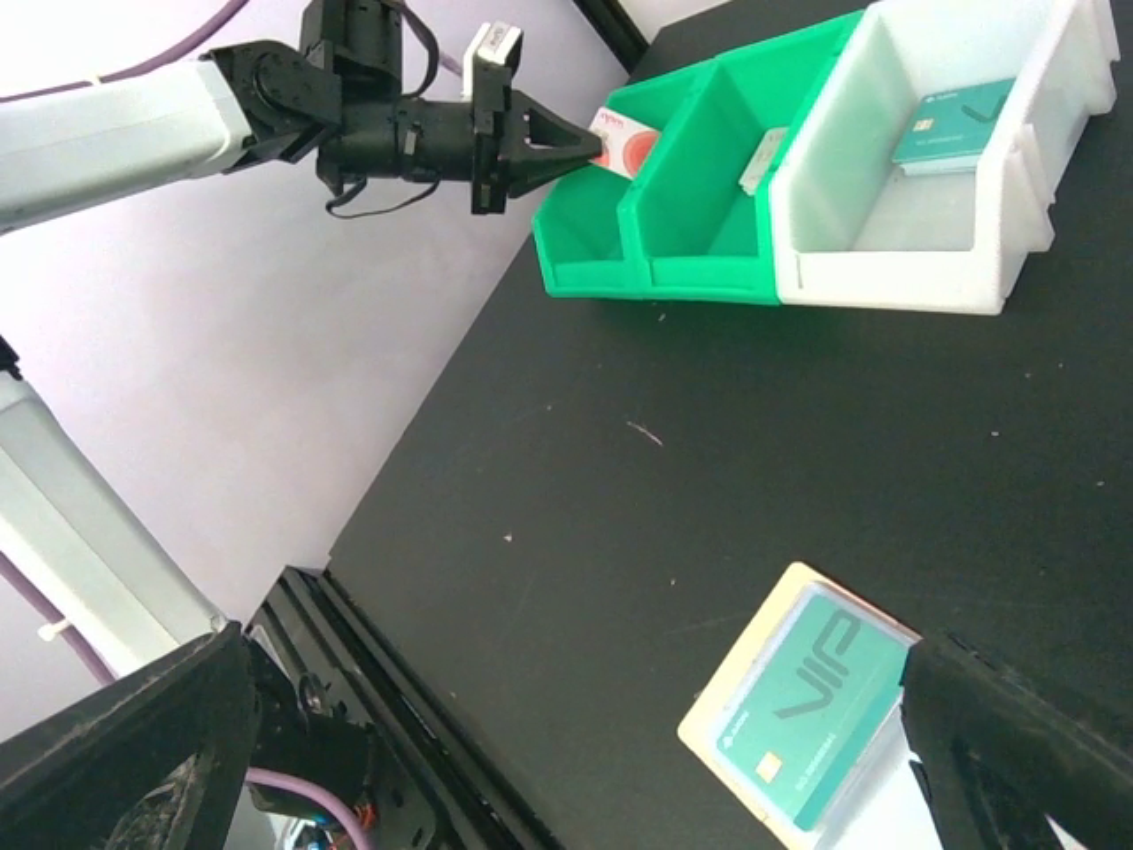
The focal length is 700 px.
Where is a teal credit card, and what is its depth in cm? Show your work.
Location: (820, 691)
Opposite edges: (755, 789), (868, 618)
Apparent size = √((868 − 755)² + (789 − 618)²) = 205 px
Actual size ≈ 8.9 cm
Depth = focal length × actual size ÷ apparent size = 700 × 8.9 ÷ 205 = 30.4 cm
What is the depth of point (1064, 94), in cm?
32.3
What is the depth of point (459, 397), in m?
0.676
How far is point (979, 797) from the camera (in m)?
0.079
